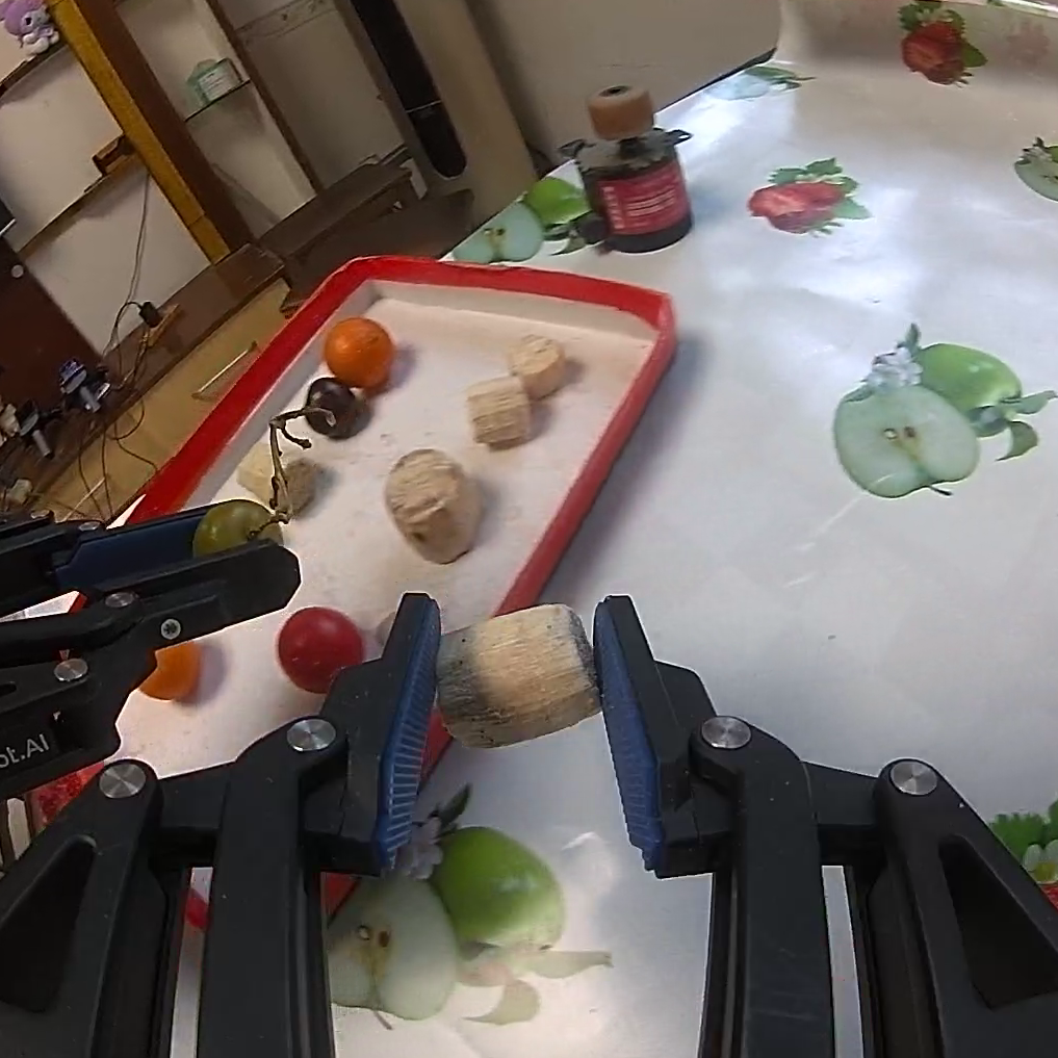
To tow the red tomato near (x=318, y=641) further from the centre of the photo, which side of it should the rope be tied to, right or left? left
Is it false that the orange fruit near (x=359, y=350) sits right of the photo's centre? yes
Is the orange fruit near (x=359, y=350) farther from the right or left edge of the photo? right
